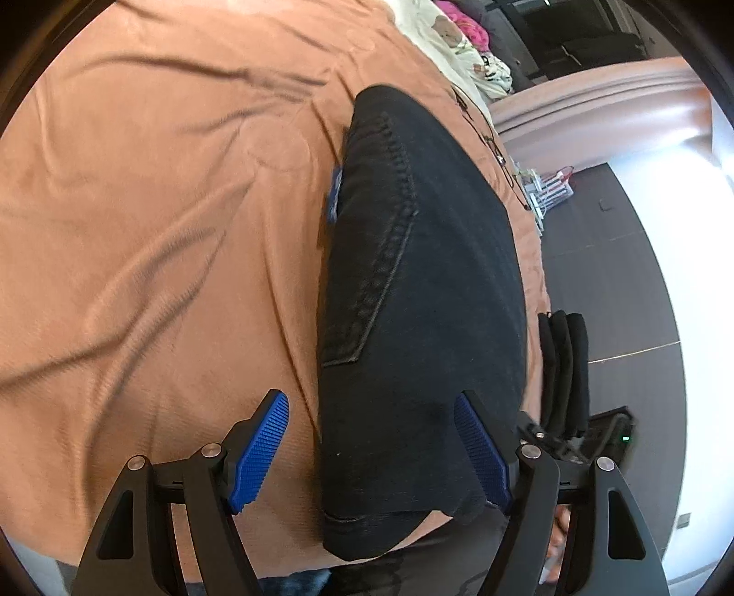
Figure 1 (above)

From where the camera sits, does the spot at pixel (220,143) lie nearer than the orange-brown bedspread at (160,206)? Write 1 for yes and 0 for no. 0
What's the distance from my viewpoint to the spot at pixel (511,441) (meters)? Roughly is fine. Approximately 0.07 meters.
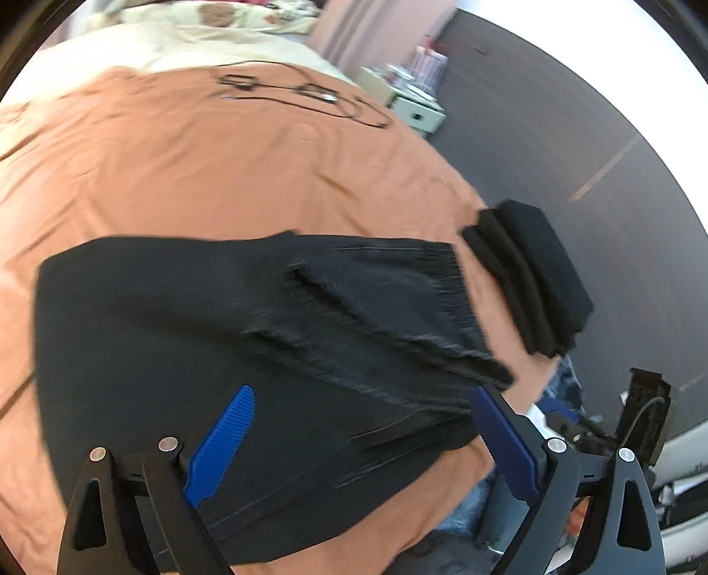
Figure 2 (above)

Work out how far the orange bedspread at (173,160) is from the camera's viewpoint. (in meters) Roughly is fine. Approximately 0.31 meters.
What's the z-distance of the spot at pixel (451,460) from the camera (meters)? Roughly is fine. Approximately 0.26 meters.
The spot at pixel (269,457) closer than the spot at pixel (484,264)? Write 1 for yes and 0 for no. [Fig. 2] 1
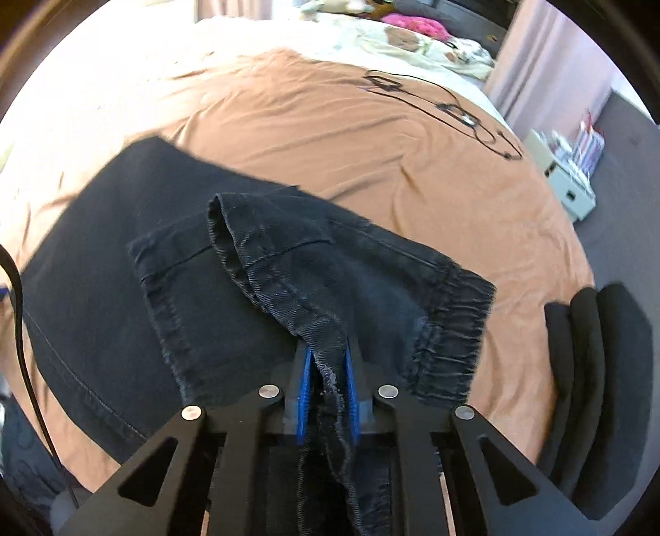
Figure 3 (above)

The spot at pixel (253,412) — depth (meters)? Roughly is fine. Approximately 0.07 meters.
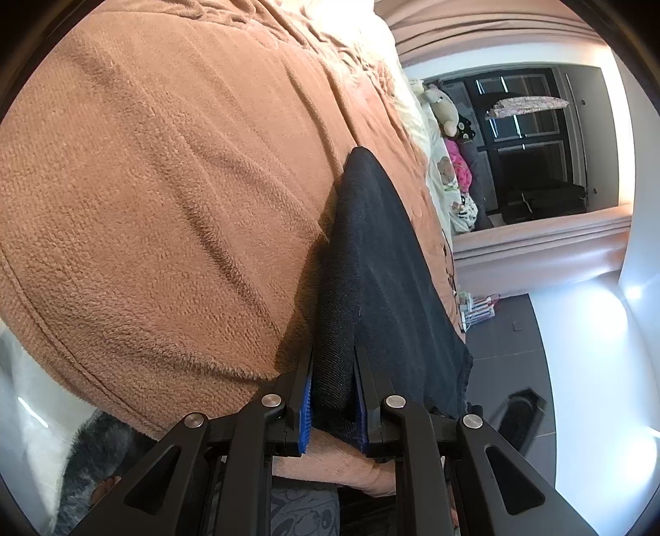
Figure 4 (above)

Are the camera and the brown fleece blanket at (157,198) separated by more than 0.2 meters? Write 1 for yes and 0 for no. 0
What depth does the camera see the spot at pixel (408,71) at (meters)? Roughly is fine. Approximately 1.09 meters.
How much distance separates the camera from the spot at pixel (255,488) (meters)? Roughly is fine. Approximately 0.04 meters.
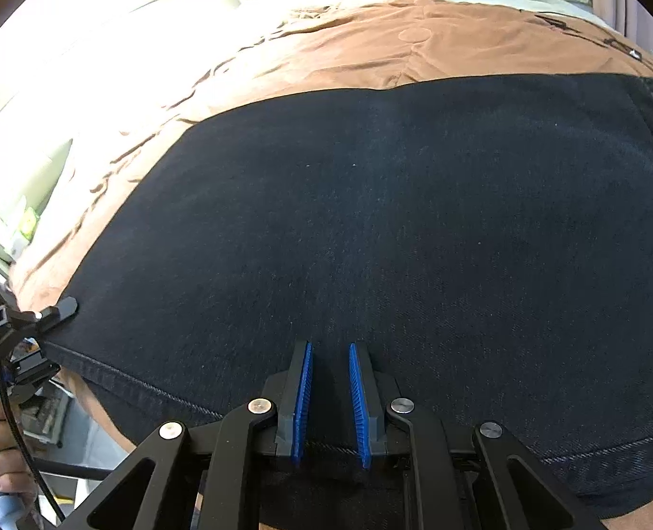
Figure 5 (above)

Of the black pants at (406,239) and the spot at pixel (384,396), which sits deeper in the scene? The black pants at (406,239).
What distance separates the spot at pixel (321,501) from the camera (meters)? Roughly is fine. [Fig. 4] Approximately 0.18 meters.
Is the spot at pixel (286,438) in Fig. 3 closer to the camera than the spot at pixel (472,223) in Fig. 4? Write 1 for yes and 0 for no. 1
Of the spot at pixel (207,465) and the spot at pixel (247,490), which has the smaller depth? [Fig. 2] The spot at pixel (207,465).
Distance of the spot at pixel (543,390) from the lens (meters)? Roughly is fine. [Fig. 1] Approximately 0.45 meters.
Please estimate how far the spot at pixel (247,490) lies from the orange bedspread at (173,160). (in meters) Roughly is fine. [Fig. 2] Approximately 0.40 meters.
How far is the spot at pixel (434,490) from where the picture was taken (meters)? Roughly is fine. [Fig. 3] Approximately 0.04 meters.
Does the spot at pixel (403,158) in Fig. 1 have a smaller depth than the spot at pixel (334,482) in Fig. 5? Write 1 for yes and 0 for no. 0
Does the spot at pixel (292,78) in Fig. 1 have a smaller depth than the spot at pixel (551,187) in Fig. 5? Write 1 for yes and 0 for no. 0
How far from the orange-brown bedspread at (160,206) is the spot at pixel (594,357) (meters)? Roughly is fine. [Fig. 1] Approximately 1.62 meters.
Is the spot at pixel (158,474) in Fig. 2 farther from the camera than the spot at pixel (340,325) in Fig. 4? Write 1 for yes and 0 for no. 0
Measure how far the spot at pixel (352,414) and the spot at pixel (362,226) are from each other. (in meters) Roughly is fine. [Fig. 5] Approximately 0.09 meters.
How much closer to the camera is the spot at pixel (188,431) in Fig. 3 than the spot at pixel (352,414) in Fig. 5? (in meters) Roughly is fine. 0.04 meters.
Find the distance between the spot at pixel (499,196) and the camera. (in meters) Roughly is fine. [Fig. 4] Approximately 2.11 meters.
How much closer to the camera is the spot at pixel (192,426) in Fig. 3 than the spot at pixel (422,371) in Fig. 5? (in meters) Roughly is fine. 0.04 meters.
